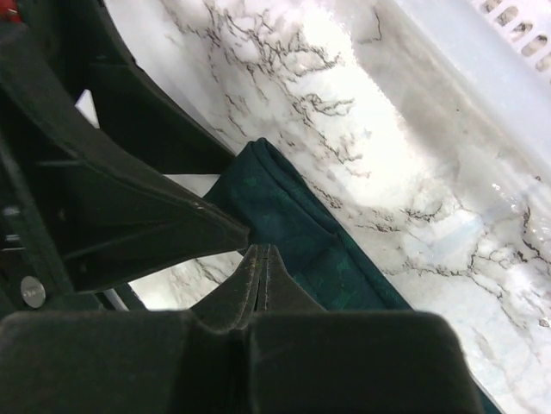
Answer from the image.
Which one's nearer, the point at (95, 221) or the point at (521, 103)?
The point at (95, 221).
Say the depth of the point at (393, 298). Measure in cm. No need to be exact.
20 cm.
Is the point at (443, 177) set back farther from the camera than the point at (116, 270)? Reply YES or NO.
YES.
